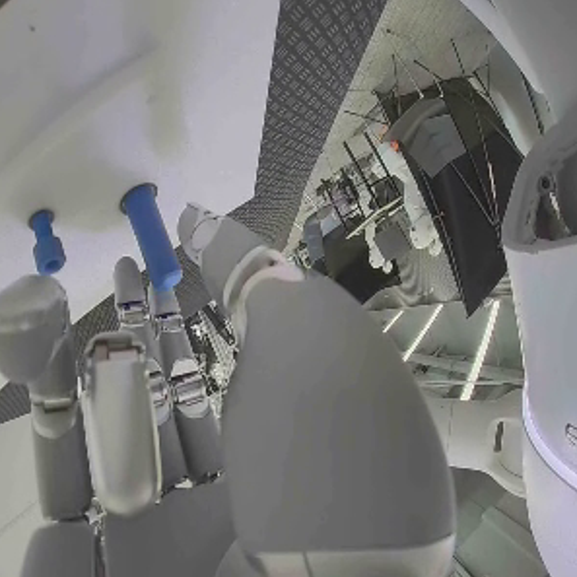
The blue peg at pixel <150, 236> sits 108 millimetres from the camera.
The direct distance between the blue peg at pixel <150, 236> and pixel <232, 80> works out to 70 millimetres.
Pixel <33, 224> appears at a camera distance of 75 millimetres.
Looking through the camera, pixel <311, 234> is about 1973 millimetres away.
